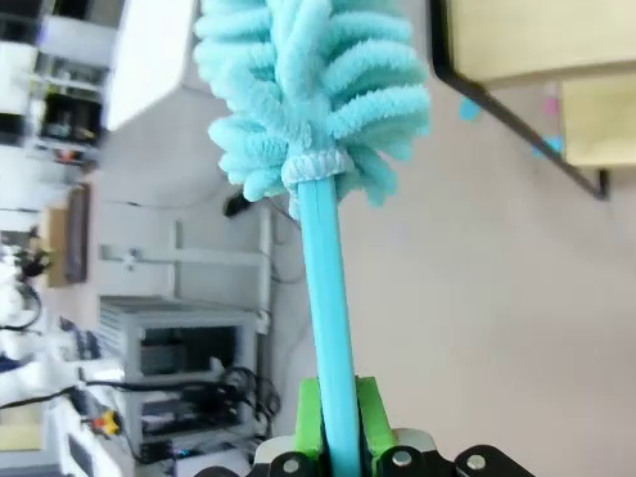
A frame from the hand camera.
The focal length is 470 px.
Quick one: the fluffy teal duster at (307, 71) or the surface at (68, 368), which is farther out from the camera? The surface at (68, 368).
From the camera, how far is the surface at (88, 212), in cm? 166.7 centimetres from the camera.
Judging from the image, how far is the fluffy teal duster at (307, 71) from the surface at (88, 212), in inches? Approximately 70.7 inches.
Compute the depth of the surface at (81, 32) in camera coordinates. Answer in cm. Somewhere near 396.7 centimetres.
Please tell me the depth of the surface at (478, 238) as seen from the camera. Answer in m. About 0.552 metres from the camera.
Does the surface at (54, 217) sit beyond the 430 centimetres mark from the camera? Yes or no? No
